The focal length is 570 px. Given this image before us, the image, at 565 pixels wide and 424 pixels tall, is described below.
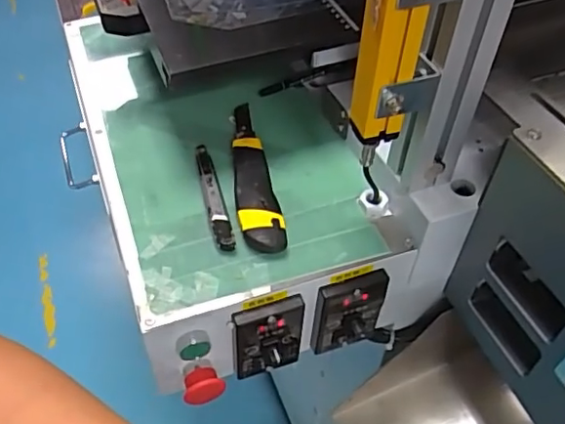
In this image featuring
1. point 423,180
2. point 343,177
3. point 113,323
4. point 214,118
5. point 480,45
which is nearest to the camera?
point 480,45

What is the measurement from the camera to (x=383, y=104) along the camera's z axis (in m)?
0.417

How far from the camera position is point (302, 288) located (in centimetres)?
49.3

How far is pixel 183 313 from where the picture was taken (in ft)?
1.515

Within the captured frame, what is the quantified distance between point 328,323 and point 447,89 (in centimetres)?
22.8

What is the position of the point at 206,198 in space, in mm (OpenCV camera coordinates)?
(-73, -12, 533)

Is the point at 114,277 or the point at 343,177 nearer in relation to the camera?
the point at 343,177

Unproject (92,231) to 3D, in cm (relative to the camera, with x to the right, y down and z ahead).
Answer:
(-65.0, 6.5, 188.2)

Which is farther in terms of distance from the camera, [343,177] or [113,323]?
[113,323]

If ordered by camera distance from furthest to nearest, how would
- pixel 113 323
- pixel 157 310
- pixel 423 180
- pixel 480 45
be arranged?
pixel 113 323 → pixel 423 180 → pixel 157 310 → pixel 480 45

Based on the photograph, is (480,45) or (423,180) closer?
(480,45)

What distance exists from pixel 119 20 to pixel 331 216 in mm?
287

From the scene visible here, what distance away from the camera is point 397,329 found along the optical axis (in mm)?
625

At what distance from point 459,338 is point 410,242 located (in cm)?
21.1

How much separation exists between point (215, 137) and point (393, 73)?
0.245m

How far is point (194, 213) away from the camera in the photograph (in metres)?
0.525

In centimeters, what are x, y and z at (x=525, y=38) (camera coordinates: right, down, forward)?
(23.6, -17.2, 59.5)

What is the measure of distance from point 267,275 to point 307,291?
0.121 feet

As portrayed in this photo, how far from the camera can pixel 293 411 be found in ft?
3.489

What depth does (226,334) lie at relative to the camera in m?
0.504

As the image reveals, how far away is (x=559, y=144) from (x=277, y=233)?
0.222 metres

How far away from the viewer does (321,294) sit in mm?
502

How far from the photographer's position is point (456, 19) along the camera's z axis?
0.388 m
